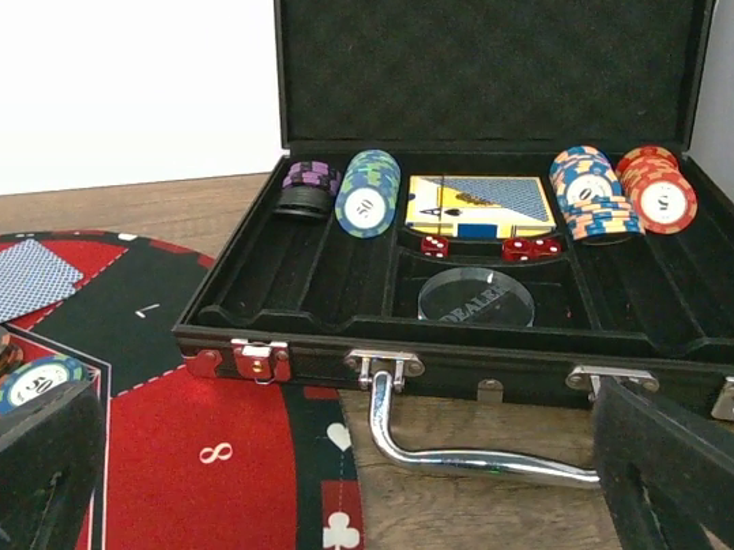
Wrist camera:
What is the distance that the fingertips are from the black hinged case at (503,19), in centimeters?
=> 34.5
